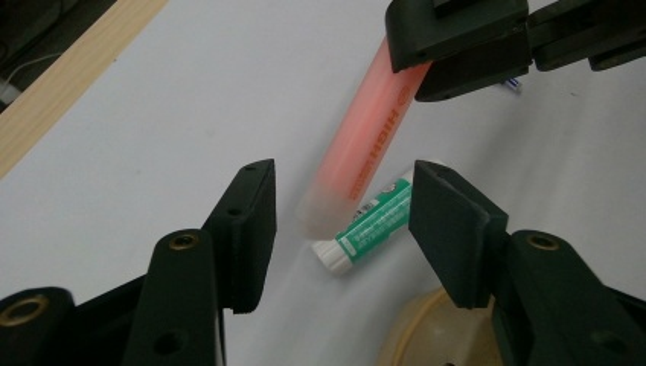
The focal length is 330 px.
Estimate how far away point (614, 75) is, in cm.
24.2
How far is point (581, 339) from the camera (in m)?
0.05
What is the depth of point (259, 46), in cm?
29.8
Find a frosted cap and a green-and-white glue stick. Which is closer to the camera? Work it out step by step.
Frosted cap: pixel (335, 195), depth ≈ 12.1 cm
Green-and-white glue stick: pixel (369, 221), depth ≈ 19.5 cm
Comparison: 12.1 < 19.5
Closer: frosted cap
